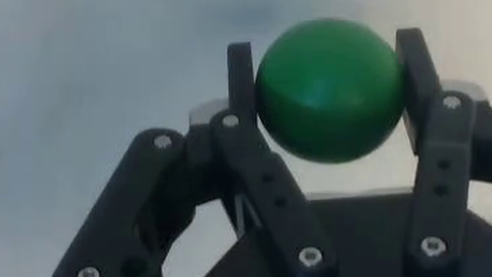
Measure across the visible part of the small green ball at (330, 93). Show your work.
True size ≈ 3.5 cm
Opposite edges: (330, 19), (330, 162)
Size in pixels = 162 - 19 = 143 px
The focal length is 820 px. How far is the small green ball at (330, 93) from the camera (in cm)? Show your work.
Depth = focal length × true size / size in pixels = 820 × 3.5 / 143 = 20.1 cm
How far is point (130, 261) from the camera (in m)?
0.15
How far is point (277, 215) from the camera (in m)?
0.14
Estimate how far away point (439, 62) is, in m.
0.31
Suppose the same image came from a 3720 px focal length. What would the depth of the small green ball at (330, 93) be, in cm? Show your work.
Depth = focal length × true size / size in pixels = 3720 × 3.5 / 143 = 91.0 cm
